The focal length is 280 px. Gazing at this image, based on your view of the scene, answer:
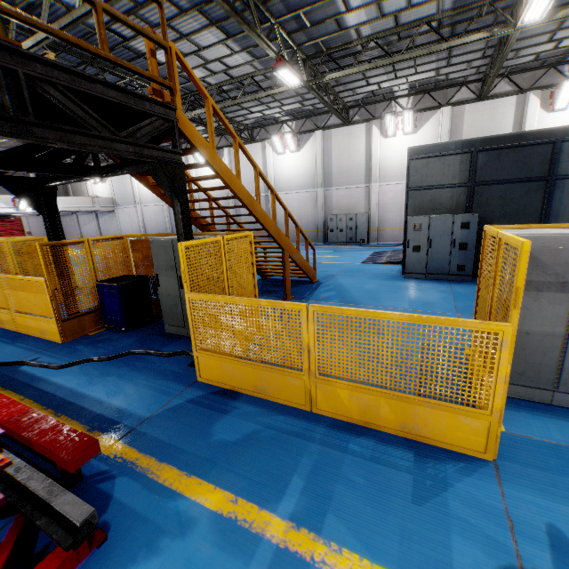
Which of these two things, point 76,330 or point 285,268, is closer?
point 76,330

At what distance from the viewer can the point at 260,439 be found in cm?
338

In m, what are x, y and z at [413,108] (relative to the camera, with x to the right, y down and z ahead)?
(7.62, -10.34, 16.75)

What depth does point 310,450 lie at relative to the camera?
3.19 m

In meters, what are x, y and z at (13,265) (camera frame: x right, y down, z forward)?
(-8.24, -0.58, 8.66)

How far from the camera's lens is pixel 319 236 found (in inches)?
862

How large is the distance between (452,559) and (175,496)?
2.39 metres

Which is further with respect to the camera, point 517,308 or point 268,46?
point 268,46

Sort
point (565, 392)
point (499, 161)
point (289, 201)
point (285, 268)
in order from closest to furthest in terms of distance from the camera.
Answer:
1. point (565, 392)
2. point (285, 268)
3. point (499, 161)
4. point (289, 201)

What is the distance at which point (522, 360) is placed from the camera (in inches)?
145

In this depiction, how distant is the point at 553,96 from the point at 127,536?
75.1 ft

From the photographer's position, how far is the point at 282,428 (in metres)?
3.54

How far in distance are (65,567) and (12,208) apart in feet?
104

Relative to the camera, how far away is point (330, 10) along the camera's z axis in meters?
9.73

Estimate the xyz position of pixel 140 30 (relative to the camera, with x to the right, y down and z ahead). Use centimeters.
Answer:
(-185, -324, 363)

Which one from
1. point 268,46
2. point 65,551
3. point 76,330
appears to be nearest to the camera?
point 65,551

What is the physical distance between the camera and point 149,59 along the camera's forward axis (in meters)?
4.07

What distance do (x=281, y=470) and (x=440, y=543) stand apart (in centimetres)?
146

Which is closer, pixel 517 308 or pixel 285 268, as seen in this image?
pixel 517 308

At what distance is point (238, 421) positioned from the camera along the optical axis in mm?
3691

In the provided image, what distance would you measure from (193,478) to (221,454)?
1.21 ft

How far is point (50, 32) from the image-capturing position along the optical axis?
280cm

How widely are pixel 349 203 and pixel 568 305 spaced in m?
18.3
